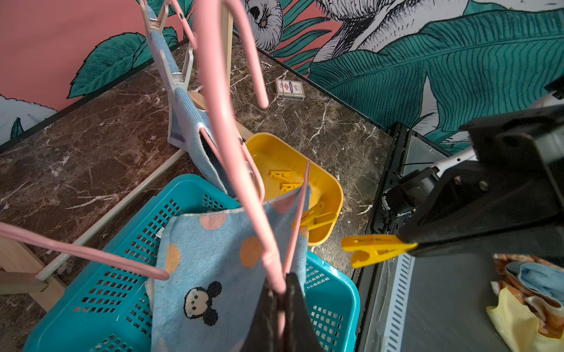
Question: Between the spotted blue towel at (210,253) and the yellow clothespin at (373,248), how far is it, in centimetres? Number only.
Answer: 24.5

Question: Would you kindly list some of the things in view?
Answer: Basket, towel, yellow bowl, clothespins, pink hangers, leafy mural

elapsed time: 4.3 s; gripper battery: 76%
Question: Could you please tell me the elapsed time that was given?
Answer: 4.3 s

Question: Which of these is closer to the viewer: the point at (85,242) or the point at (474,51)?
Answer: point at (85,242)

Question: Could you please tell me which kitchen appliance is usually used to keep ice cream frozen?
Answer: A freezer

Question: Quick one: depth of the point at (466,306), in centimetres? Number only.
Answer: 45.0

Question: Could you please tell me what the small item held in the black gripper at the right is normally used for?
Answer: Pegging up laundry to dry

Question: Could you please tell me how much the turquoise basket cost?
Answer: I'm afraid the photo can't show what the basket cost.

Question: Which is the far one, the spotted blue towel at (210,253) or the yellow clothespin at (373,248)?
Answer: spotted blue towel

